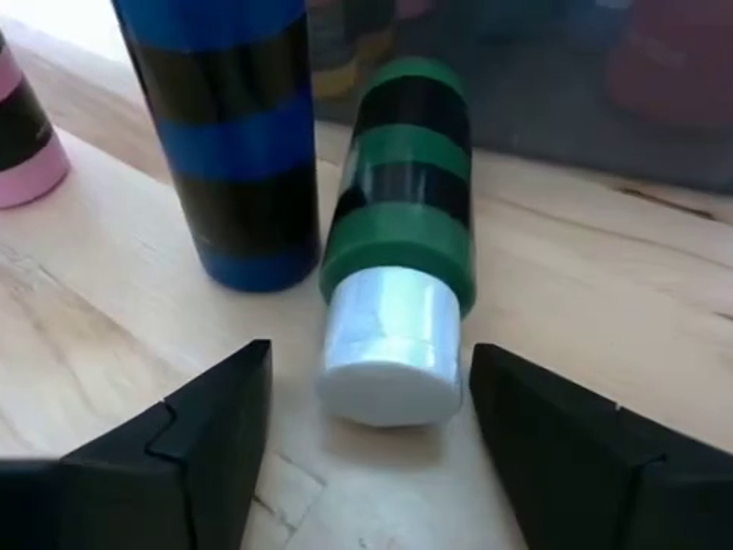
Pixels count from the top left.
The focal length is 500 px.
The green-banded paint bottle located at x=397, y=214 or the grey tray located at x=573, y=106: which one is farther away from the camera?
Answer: The grey tray.
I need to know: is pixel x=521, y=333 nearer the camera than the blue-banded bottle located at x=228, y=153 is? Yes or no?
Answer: No.
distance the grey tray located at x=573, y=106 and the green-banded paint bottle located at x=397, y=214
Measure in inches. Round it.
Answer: 3 inches.
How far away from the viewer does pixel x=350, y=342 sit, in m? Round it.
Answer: 0.09 metres.
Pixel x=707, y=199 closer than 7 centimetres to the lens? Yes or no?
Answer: No.
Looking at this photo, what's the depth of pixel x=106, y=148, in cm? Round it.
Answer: 17 centimetres.
